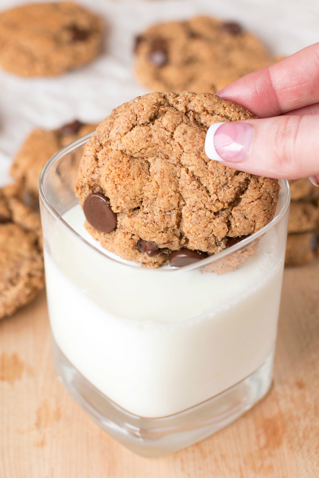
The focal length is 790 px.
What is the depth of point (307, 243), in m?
0.35
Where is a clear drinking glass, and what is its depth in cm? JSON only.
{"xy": [159, 324], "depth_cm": 23.4}
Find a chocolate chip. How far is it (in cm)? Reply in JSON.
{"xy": [100, 212], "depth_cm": 24.1}
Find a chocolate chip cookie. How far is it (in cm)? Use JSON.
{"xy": [167, 182], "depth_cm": 23.3}
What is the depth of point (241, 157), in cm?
22.7
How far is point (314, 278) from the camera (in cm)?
34.8
